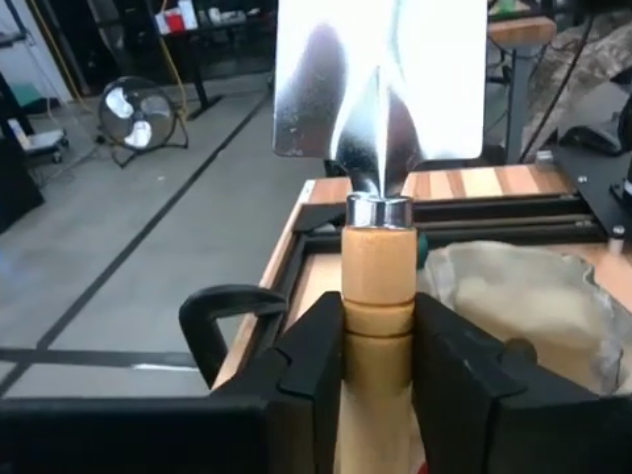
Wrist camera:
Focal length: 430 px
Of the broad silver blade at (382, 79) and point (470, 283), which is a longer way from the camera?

Point (470, 283)

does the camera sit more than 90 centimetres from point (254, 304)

No

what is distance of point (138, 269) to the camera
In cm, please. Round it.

212 centimetres

